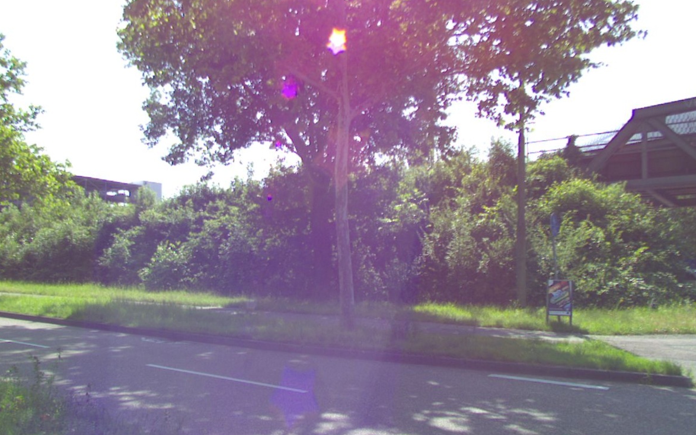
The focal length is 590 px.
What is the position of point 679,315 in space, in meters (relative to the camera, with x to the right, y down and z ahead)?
(8.89, 2.64, 17.69)

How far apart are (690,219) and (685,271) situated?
61.1 meters

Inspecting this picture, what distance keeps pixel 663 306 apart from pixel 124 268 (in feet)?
88.1

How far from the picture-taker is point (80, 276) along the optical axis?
3617cm

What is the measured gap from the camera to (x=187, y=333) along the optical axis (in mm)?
12881

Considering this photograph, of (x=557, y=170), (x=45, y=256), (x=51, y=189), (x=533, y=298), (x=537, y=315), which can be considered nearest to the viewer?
(x=537, y=315)

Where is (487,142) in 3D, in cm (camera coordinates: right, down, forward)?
(625, -331, 2882)

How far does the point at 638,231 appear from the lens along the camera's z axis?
24183mm

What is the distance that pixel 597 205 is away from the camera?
81.7 feet

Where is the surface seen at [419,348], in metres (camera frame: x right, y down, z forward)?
(1.23, 2.26, 10.70)

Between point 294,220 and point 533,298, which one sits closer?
point 533,298

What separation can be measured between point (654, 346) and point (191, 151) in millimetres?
20188

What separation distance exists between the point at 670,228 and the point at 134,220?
1231 inches

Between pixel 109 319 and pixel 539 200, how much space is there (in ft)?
63.2

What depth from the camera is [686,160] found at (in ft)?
92.7

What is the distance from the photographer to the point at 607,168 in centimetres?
2982

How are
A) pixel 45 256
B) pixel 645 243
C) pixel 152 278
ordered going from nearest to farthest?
pixel 645 243, pixel 152 278, pixel 45 256

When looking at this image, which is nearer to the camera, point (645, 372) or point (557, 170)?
point (645, 372)

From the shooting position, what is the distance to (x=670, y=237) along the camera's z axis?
24.1 m

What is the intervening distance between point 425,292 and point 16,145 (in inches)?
651

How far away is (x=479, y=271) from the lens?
21.7 metres

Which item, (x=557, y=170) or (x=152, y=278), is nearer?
(x=557, y=170)

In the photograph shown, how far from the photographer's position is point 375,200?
2390 centimetres
